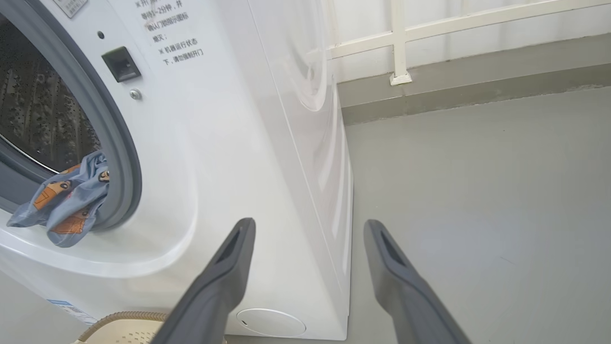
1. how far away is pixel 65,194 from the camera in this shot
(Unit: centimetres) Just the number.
30.3
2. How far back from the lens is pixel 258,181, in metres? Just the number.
0.209
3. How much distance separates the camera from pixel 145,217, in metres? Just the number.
0.295
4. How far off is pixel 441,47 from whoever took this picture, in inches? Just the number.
32.4
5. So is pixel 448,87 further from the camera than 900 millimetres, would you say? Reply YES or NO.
NO
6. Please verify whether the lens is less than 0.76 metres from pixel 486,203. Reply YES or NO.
YES
